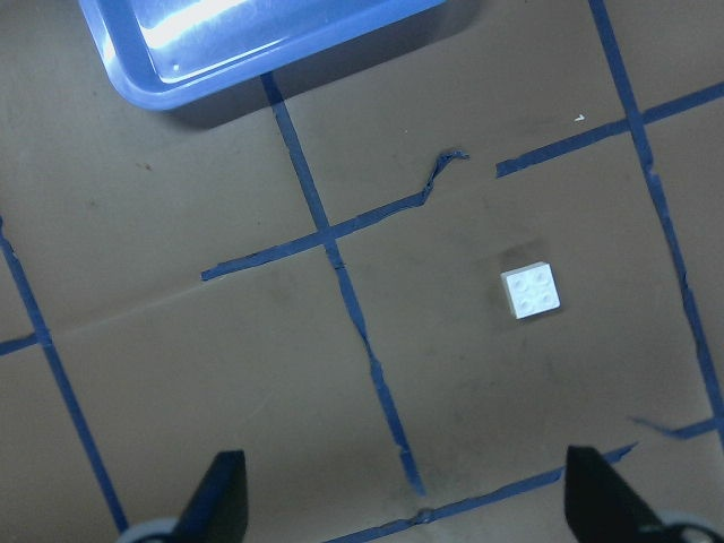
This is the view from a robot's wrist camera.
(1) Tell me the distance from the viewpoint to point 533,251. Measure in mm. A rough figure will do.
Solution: Relative to the camera, point 533,251 sits at a depth of 391 millimetres.
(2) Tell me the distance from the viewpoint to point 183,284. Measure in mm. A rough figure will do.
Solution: Relative to the camera, point 183,284 sits at a depth of 407 millimetres.
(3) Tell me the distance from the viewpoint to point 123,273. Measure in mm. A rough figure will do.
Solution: Relative to the camera, point 123,273 sits at a depth of 408 millimetres.
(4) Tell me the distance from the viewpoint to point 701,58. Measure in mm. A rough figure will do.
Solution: Relative to the camera, point 701,58 sits at a depth of 370 millimetres.
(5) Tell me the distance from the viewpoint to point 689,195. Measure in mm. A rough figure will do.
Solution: Relative to the camera, point 689,195 sits at a depth of 381 millimetres.
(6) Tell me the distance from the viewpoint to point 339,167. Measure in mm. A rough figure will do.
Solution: Relative to the camera, point 339,167 sits at a depth of 390 millimetres.
